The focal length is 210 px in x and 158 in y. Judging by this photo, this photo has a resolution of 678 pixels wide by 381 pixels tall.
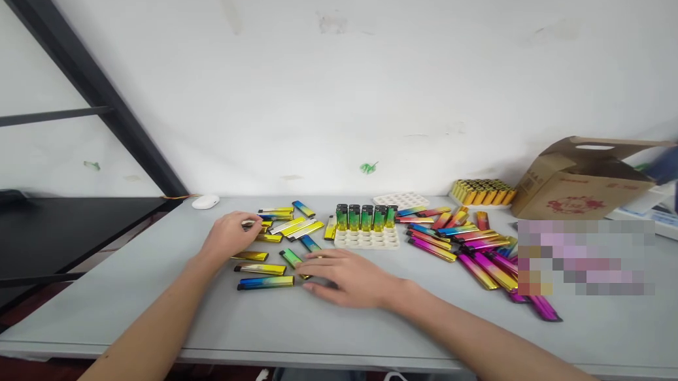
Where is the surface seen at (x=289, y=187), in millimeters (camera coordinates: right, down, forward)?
(-134, -10, 569)

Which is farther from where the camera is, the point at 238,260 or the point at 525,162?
the point at 525,162

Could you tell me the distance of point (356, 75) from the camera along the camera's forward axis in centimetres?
40.2

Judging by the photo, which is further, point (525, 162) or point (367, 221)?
point (525, 162)

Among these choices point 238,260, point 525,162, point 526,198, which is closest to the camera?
point 238,260

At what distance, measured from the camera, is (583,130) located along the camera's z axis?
18.27 inches

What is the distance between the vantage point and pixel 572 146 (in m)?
0.390

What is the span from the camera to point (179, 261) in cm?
35.1

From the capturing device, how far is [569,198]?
0.394 meters

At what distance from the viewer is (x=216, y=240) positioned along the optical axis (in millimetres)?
327

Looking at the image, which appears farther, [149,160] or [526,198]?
[149,160]

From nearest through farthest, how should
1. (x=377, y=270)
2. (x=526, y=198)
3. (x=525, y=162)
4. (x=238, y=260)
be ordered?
(x=377, y=270) → (x=238, y=260) → (x=526, y=198) → (x=525, y=162)

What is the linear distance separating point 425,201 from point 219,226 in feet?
1.457

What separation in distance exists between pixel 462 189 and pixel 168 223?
0.674 m

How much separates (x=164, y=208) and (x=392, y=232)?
57.3 centimetres

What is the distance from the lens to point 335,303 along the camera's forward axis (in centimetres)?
27.2

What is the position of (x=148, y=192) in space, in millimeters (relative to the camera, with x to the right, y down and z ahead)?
(-538, 6, 589)

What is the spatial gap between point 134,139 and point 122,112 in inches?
2.79

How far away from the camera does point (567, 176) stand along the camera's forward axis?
0.365m

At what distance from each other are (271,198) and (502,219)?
56.0cm

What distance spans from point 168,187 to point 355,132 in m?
0.505

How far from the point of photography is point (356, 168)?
50.8cm

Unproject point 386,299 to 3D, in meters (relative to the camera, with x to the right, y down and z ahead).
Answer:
(0.058, 0.176, 0.253)
